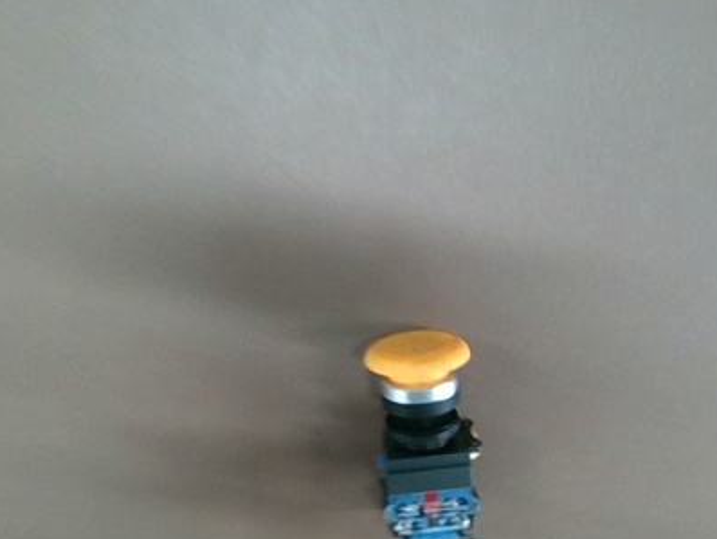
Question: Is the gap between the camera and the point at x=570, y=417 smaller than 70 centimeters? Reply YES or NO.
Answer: YES

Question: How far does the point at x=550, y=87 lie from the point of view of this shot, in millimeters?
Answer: The camera is 262 millimeters from the point at x=550, y=87.

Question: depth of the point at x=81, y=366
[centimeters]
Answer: Estimated at 27.6 centimeters.

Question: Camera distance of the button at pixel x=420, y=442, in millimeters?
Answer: Close to 258 millimeters.

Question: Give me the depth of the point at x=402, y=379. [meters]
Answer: Approximately 0.257 meters.

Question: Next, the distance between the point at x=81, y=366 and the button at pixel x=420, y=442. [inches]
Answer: approx 5.5 inches

